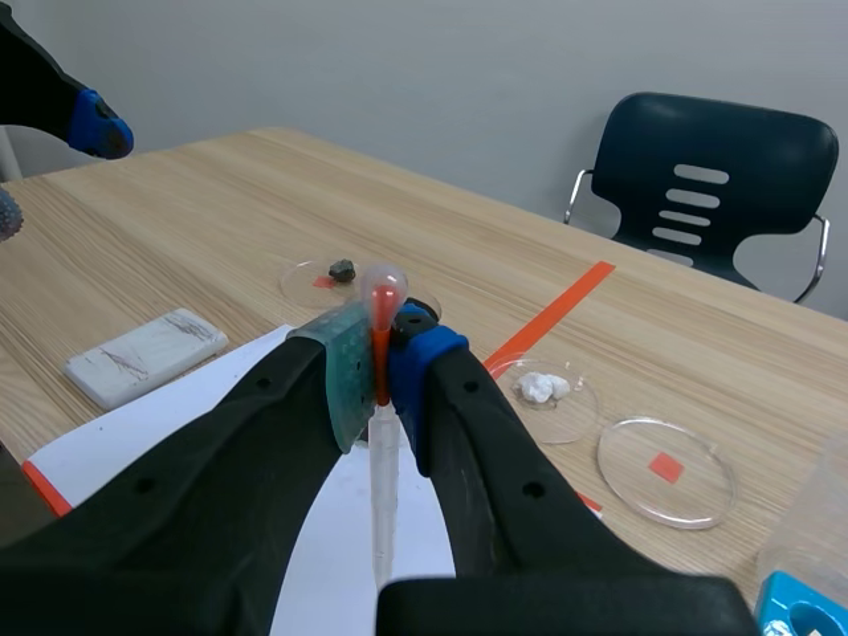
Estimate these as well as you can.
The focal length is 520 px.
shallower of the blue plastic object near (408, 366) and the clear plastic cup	blue plastic object
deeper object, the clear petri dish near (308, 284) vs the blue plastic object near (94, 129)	clear petri dish
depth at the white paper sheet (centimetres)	27
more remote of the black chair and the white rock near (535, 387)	black chair
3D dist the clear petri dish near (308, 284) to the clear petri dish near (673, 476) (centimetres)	36
